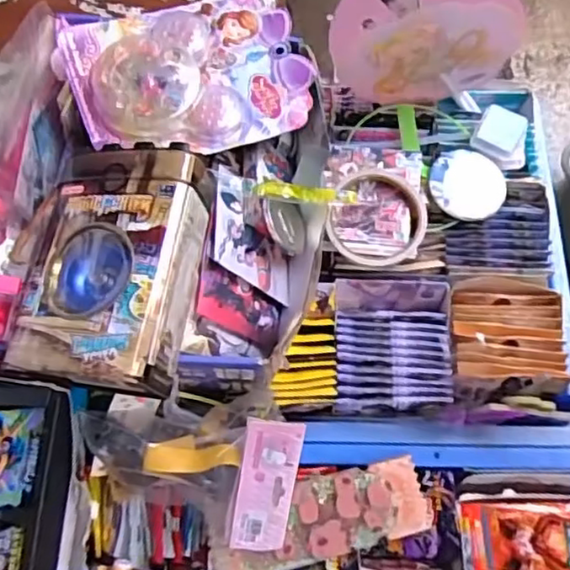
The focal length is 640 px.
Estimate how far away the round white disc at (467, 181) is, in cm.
61.4
